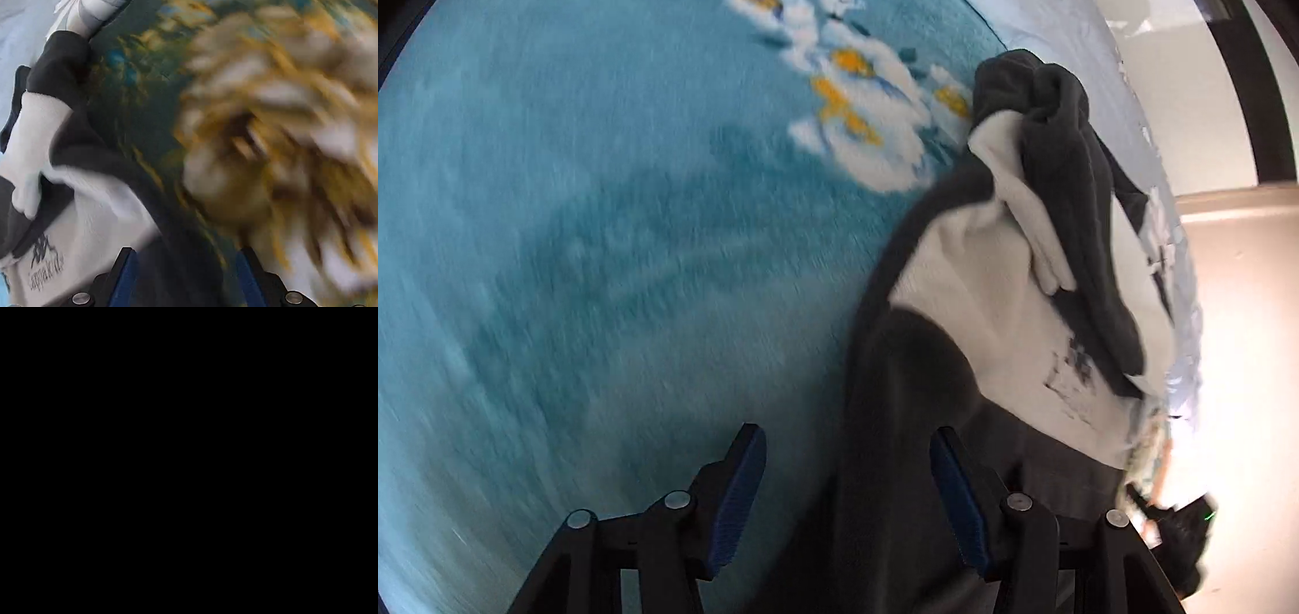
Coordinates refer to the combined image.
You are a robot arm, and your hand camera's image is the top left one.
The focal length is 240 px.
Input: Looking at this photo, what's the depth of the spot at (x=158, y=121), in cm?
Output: 16.9 cm.
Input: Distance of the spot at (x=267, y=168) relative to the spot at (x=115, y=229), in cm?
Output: 10.3 cm.
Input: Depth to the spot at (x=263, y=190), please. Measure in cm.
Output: 11.8 cm.
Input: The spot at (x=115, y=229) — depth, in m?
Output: 0.146 m.
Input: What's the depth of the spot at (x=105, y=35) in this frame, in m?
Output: 0.249 m.
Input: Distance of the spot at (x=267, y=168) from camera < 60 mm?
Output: No.
